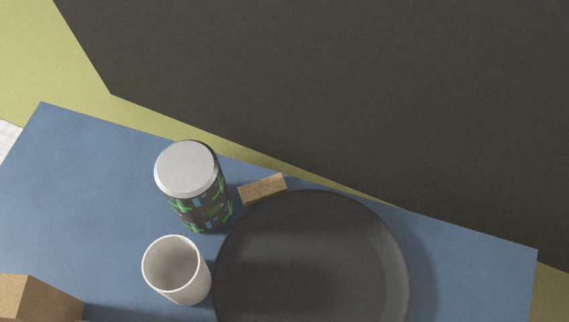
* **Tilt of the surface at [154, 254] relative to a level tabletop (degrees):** 89
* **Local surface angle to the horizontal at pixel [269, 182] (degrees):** 0
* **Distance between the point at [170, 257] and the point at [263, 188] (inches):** 5.3
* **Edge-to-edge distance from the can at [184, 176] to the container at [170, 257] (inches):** 1.1
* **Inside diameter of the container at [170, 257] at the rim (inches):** 2.2
